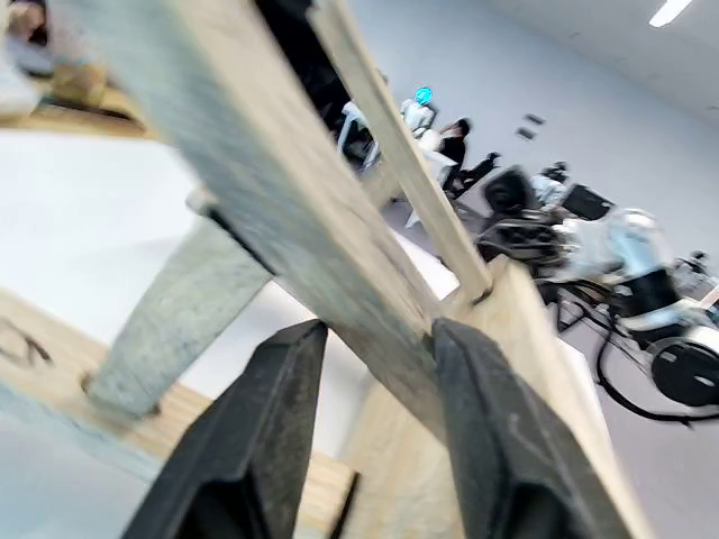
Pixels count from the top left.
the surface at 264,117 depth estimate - 7.5 cm
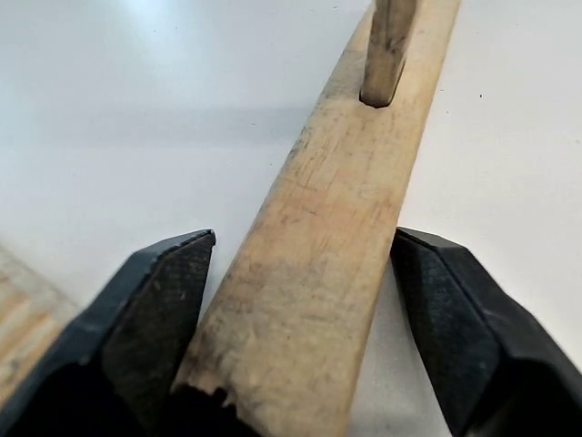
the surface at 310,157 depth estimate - 9.0 cm
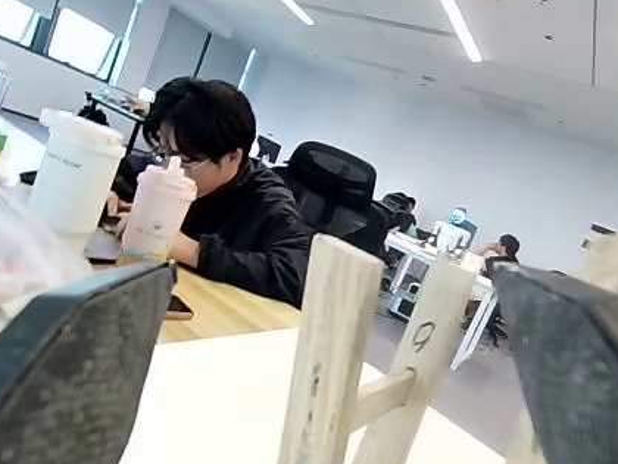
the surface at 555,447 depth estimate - 6.9 cm
